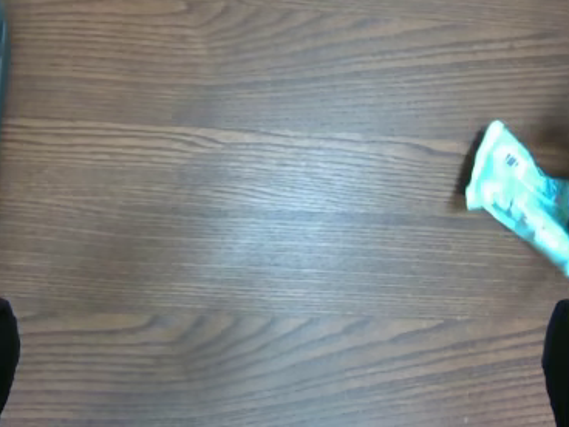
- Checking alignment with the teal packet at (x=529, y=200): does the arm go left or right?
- right
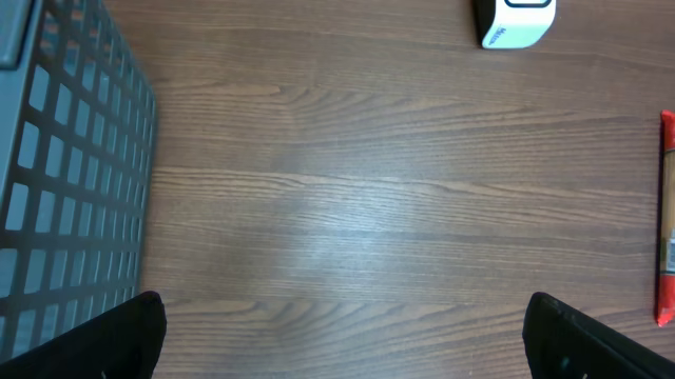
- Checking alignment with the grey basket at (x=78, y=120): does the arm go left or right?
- left
